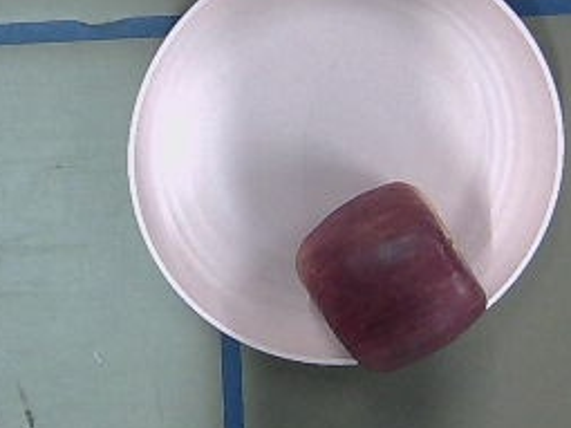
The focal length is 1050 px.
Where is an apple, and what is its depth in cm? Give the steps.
Position in the image: (386, 274)
Edge pixels: (343, 206), (435, 350)
Span in the image = sqrt((435 - 343)^2 + (350 - 206)^2) = 171 px
Real span ≈ 7.0 cm
Distance = focal length * real span / span in the image = 1050 * 7.0 / 171 = 43.0 cm
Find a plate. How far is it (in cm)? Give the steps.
Position in the image: (345, 68)
Edge pixels: (142, 228), (546, 61)
Span in the image = sqrt((546 - 142)^2 + (228 - 61)^2) = 437 px
Real span ≈ 19.5 cm
Distance = focal length * real span / span in the image = 1050 * 19.5 / 437 = 46.9 cm
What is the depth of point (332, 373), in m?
0.520
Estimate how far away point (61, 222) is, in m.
0.499
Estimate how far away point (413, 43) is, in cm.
48.1
